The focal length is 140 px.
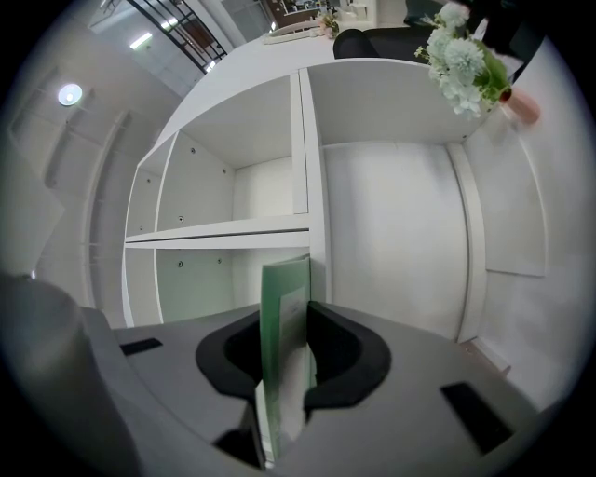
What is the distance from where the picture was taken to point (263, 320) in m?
0.066

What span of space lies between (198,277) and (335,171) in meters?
0.475

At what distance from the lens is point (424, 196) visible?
308 mm

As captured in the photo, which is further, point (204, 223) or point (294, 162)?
point (204, 223)

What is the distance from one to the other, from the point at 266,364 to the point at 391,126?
1.670 feet

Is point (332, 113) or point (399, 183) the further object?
point (399, 183)

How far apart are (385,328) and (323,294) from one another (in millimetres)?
72

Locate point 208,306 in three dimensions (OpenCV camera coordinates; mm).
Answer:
(-248, 198, 329)

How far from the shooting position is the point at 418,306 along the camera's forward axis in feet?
0.952

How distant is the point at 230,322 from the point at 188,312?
333 mm

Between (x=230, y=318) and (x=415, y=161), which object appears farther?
(x=415, y=161)

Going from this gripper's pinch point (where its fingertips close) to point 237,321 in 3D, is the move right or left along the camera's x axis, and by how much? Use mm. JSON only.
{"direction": "left", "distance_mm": 27}

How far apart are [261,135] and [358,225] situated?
13.89 inches

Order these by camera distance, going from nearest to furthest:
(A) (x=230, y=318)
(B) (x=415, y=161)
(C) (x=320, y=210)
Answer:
(A) (x=230, y=318) < (C) (x=320, y=210) < (B) (x=415, y=161)

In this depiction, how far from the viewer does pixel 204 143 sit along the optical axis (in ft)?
1.007

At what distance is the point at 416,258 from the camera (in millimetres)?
305

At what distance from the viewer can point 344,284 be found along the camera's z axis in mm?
352

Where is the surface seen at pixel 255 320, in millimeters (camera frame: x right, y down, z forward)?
(-25, 51, 75)

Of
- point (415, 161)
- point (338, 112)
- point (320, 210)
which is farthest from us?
point (415, 161)

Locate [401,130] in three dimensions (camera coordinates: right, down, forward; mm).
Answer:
(294, -296, 286)

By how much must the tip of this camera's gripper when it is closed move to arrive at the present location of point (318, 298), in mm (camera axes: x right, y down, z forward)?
(27, 9, 25)

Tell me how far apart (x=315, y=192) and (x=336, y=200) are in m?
0.260

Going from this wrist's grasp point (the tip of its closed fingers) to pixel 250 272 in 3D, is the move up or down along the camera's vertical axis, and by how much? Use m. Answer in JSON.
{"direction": "down", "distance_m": 0.062}

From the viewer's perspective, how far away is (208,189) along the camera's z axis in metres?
0.353

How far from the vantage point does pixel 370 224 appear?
0.346 m

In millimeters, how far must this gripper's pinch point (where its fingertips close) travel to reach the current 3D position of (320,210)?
88

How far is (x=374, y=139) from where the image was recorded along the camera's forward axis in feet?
1.119
